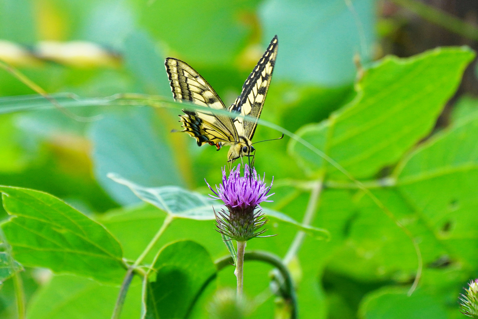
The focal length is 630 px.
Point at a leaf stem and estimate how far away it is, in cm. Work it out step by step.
Position in the image: (305, 221)
Edges: (287, 264), (320, 180)
Apparent size = √((320 − 287)² + (264 − 180)²) = 90 px
True size ≈ 4.4 cm
Depth = focal length × true size ÷ apparent size = 630 × 4.4 ÷ 90 = 30.8 cm
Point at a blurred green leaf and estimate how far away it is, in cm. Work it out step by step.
Position in the image: (385, 113)
Edges: (308, 170), (470, 50)
Apparent size = √((470 − 308)² + (170 − 50)²) = 202 px
True size ≈ 10.2 cm
Depth = focal length × true size ÷ apparent size = 630 × 10.2 ÷ 202 = 31.8 cm
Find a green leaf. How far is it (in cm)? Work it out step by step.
Position in the image: (198, 205)
Edges: (108, 175), (328, 234)
Apparent size = √((328 − 108)² + (234 − 175)²) = 228 px
True size ≈ 8.2 cm
Depth = focal length × true size ÷ apparent size = 630 × 8.2 ÷ 228 = 22.7 cm
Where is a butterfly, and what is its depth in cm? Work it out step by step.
Position in the image: (210, 99)
Edges: (175, 100), (265, 100)
Apparent size = 265 − 175 = 90 px
True size ≈ 3.1 cm
Depth = focal length × true size ÷ apparent size = 630 × 3.1 ÷ 90 = 21.7 cm
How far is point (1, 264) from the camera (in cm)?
20.6
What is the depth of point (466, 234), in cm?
34.5
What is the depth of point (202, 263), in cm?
22.0
